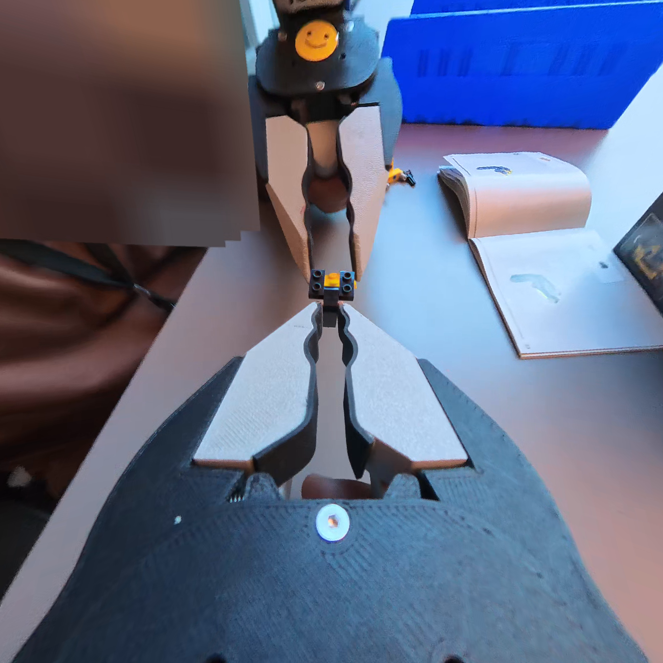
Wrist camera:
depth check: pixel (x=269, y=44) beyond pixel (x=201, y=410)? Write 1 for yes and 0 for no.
1
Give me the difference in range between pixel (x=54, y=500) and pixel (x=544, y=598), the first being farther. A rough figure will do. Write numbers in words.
Nineteen centimetres
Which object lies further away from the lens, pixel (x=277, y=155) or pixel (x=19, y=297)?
Pixel (x=19, y=297)
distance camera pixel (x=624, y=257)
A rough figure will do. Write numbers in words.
Twenty-two centimetres
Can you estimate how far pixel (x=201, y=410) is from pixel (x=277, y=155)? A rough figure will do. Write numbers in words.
Fifteen centimetres
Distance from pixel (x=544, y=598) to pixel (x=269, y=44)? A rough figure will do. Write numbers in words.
Twenty-six centimetres
